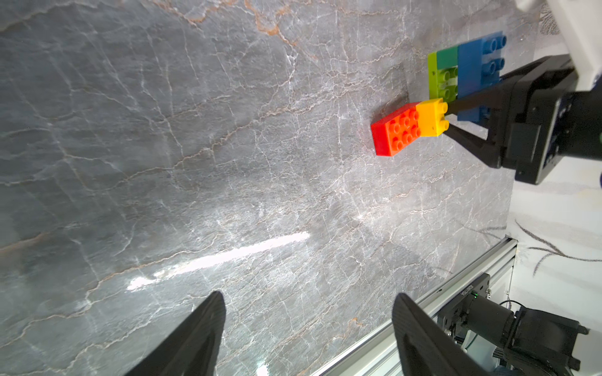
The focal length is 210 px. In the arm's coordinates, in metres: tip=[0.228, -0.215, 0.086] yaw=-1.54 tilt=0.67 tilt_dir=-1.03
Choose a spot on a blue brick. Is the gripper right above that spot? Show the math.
Blue brick: at (479, 52)
Spot straight below the gripper: (248, 245)
Error right in the image ≈ 0.180 m
Error up in the image ≈ 0.140 m
Image right, in the arm's axes = (cos(yaw), sin(yaw)) = (cos(-1.54), sin(-1.54)) = (0.031, -1.000)
Image up, in the arm's axes = (-sin(yaw), cos(yaw)) = (1.000, 0.031)
Move = error right × image right + error up × image up = 0.180 × (0.031, -1.000) + 0.140 × (1.000, 0.031) = (0.146, -0.176) m
Goal = tip + move = (0.228, -0.215) + (0.146, -0.176) = (0.374, -0.391) m
Length of the move = √(0.146² + (-0.176)²) = 0.229 m
Lined up (within 0.02 m)? 0.229 ≥ 0.02, so no
